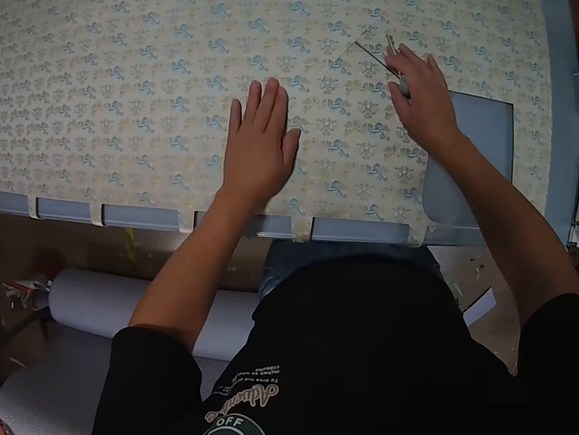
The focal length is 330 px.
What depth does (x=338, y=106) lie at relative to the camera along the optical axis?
1.540 ft

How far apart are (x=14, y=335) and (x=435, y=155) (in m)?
2.518

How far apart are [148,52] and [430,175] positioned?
50.3 centimetres

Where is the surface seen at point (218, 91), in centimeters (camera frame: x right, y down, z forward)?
(-10.6, -19.2, 47.1)

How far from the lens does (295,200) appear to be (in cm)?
50.9

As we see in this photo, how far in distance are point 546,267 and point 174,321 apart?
1.436 ft

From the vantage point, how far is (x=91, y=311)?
1.421m

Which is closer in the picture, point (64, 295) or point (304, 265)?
point (304, 265)

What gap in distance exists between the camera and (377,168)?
492 millimetres

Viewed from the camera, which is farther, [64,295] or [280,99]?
[64,295]

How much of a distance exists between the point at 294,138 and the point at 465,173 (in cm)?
25.2

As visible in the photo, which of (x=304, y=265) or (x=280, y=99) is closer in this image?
(x=280, y=99)

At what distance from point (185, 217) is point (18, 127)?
1.428 ft

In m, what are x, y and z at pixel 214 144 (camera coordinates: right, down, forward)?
(-0.116, -0.113, 0.496)

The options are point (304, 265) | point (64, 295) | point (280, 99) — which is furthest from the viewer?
point (64, 295)

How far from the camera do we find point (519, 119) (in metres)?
0.453

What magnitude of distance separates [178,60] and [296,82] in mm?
191

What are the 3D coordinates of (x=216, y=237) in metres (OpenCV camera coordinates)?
(-0.091, 0.026, 0.411)

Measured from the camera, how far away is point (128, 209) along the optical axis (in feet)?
1.771

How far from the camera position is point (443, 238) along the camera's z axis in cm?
52.5

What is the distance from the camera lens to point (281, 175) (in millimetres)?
478

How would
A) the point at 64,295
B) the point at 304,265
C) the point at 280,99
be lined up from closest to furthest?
the point at 280,99
the point at 304,265
the point at 64,295

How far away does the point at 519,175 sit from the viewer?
47.1cm
